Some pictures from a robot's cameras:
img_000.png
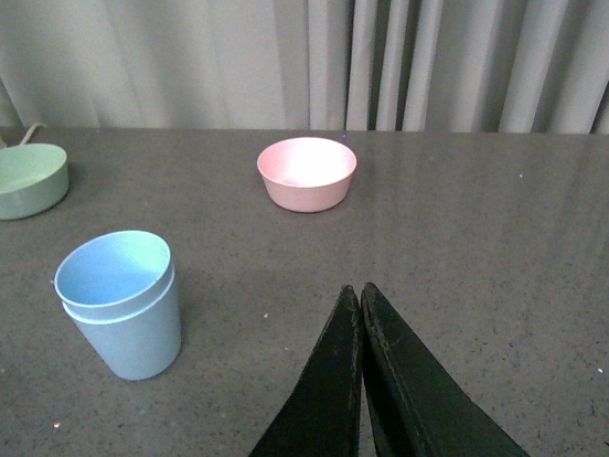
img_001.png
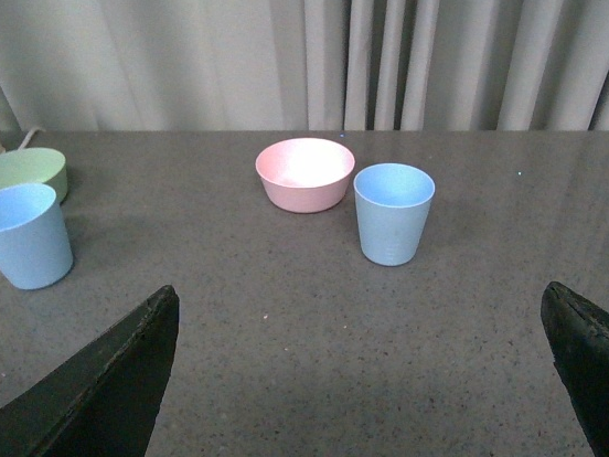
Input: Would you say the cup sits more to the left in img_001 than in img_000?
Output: no
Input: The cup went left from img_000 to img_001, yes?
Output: no
